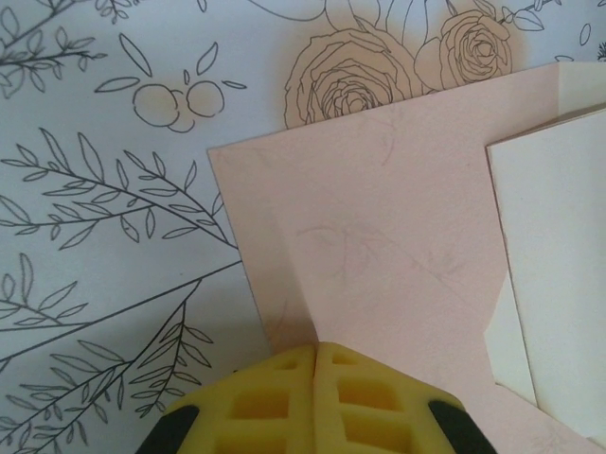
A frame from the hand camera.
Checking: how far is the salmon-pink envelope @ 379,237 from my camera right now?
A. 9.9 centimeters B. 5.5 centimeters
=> A.
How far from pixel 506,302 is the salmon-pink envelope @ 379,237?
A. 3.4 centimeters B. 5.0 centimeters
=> B.
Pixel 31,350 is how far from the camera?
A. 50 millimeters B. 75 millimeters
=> B.
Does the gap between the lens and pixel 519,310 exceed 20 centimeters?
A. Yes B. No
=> B.
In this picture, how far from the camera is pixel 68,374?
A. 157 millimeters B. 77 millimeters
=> B.
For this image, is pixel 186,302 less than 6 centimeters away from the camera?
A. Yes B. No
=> B.
